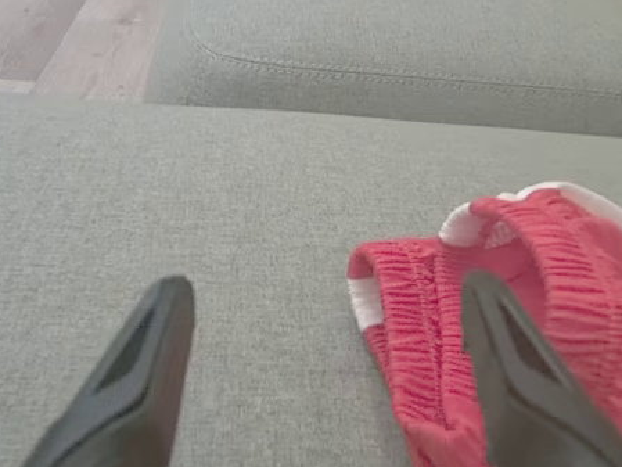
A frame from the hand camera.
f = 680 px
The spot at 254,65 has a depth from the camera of 53.3 cm.
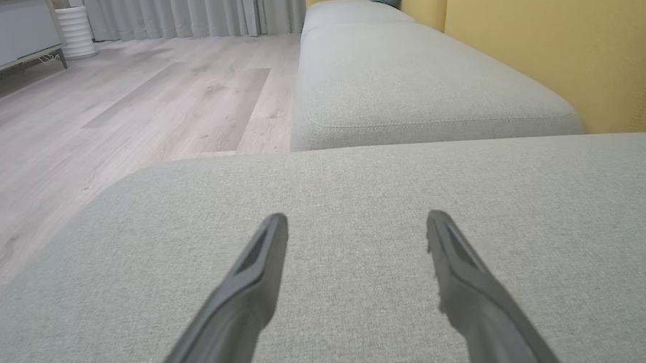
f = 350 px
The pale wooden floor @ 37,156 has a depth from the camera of 139.1 cm.
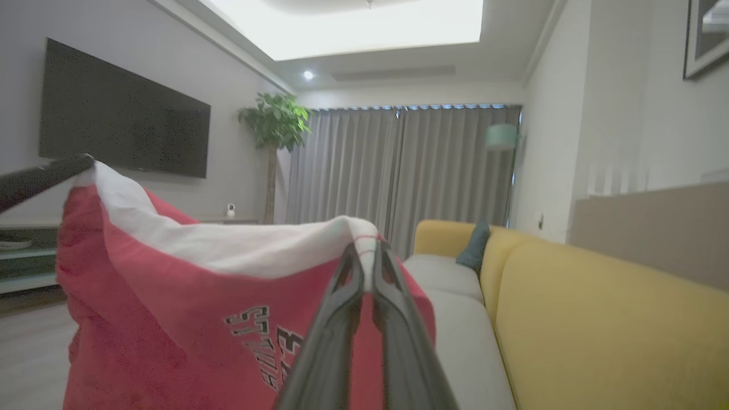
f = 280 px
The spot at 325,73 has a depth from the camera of 361.9 cm.
